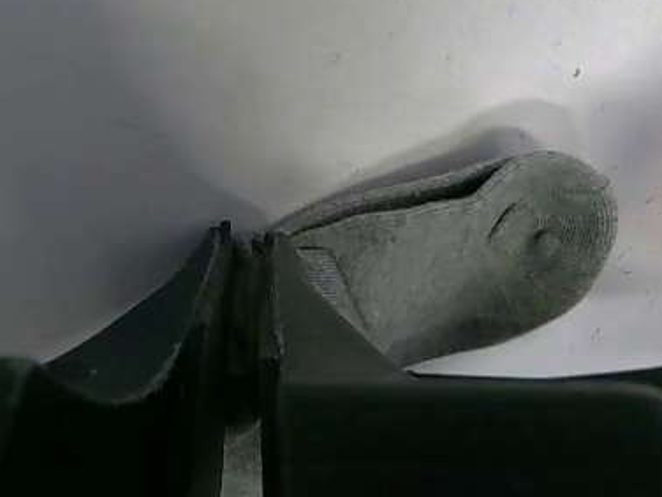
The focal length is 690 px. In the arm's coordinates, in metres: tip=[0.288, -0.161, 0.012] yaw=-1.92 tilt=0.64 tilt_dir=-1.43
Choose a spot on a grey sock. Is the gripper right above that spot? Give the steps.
Grey sock: at (453, 263)
Going straight down, the gripper lands at: (235, 228)
Offset right in the image ≈ 0.070 m
Offset up in the image ≈ -0.040 m
Image right, in the arm's axes = (cos(yaw), sin(yaw)) = (cos(-1.92), sin(-1.92)) = (-0.342, -0.940)
Image up, in the arm's axes = (-sin(yaw), cos(yaw)) = (0.940, -0.342)
Move = offset right · image right + offset up · image up = 0.070 · (-0.342, -0.940) + (-0.040) · (0.940, -0.342) = (-0.062, -0.052) m
New position = tip + move = (0.288, -0.161) + (-0.062, -0.052) = (0.226, -0.213) m
Distance to move = √((-0.062)² + (-0.052)²) = 0.081 m
Lined up (within 0.02 m)? 0.081 ≥ 0.02, so no
